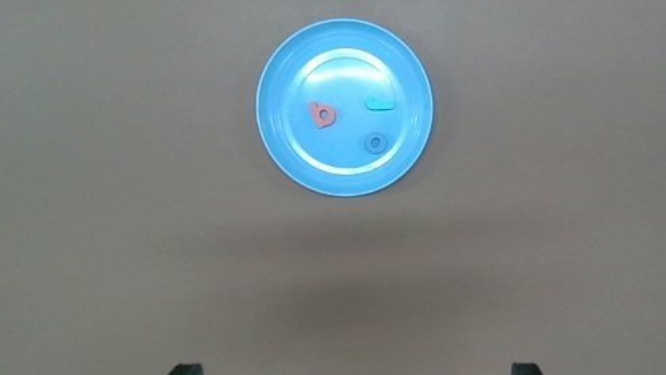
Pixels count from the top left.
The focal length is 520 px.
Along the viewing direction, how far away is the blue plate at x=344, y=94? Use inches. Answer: roughly 23.5 inches
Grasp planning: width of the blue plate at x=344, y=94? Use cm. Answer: roughly 19.7 centimeters
